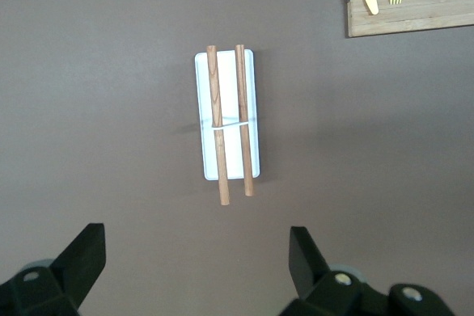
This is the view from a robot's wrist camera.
Operator: What is the depth gap between the gripper fingertips and the white tray at (225, 56), along the approach direction only?
Robot: Approximately 16.4 in.
Operator: you need to point at the white tray at (225, 56) - up or down in your camera picture?
Robot: Up.
Operator: Is the white tray at (225, 56) leftward or rightward of the gripper?
Robot: Right.
